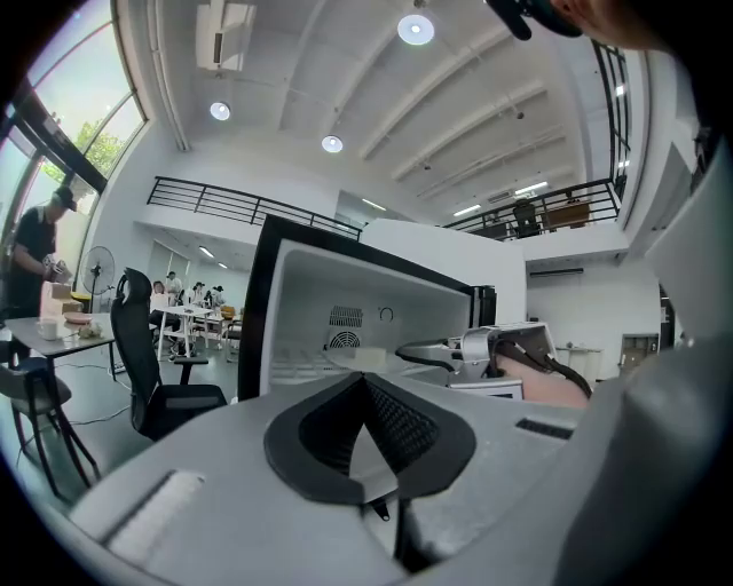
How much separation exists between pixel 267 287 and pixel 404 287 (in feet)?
0.751

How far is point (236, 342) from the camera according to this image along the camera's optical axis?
2892 millimetres

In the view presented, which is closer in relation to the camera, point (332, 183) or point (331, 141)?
point (331, 141)

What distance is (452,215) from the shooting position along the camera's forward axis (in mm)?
5897

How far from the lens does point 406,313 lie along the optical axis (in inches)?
19.33

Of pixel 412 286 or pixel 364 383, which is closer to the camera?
pixel 364 383

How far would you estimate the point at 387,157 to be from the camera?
4.480 m

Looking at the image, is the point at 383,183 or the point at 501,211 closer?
the point at 501,211

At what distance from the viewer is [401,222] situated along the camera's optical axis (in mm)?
3498

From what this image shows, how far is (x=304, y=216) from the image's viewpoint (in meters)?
3.970

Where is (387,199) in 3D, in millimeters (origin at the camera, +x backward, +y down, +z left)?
(-5204, -2984, -704)

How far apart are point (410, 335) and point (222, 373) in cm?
275.0

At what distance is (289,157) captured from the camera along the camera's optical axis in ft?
11.936

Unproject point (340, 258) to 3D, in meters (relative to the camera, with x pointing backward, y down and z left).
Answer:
(-0.192, -0.038, 0.029)

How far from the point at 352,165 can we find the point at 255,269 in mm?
5849

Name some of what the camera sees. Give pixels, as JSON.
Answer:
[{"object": "pale block", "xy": [372, 357]}, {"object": "person", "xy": [34, 251]}]

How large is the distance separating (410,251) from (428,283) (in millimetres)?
3015

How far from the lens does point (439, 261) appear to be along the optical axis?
2.549 m
